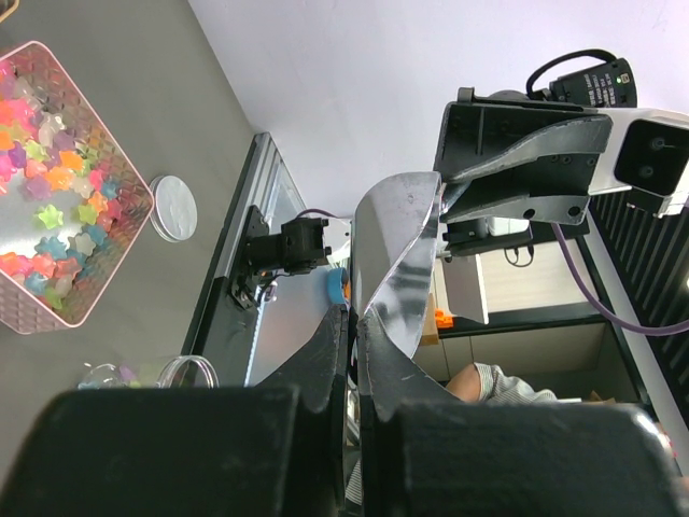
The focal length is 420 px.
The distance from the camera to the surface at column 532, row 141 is 247mm.
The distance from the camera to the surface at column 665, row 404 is 3300mm.
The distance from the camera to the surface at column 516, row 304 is 3973mm.
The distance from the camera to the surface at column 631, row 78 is 309mm.
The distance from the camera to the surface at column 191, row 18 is 655mm.
